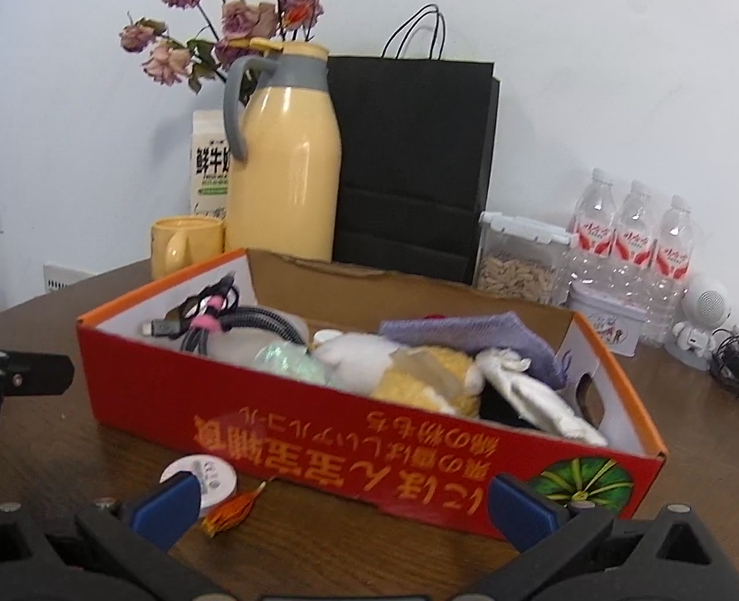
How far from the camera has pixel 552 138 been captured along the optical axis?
594 millimetres

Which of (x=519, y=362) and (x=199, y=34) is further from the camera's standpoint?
(x=199, y=34)

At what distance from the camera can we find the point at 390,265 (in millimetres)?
614

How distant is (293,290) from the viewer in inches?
17.03

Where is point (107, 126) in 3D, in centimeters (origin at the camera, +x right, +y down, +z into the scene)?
(-62.8, -45.7, 89.2)

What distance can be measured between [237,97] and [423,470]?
425 mm

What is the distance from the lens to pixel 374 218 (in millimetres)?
610

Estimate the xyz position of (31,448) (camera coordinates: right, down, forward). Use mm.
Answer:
(-213, 84, 206)

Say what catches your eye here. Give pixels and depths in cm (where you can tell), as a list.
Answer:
- purple cloth (470, 329): 25.8 cm
- small white round disc (206, 475)
- red cardboard box (286, 418): 20.1 cm
- orange tassel (232, 513): 18.4 cm

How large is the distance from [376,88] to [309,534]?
564mm

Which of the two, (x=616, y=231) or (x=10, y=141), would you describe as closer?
(x=616, y=231)

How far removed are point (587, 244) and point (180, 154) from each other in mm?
776

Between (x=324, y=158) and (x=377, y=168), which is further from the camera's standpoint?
(x=377, y=168)

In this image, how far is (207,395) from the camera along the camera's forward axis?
207 mm

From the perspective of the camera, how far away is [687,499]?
0.787ft

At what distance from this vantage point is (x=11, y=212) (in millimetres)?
1143

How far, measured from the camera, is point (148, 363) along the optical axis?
211 mm

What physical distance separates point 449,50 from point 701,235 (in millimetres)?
477
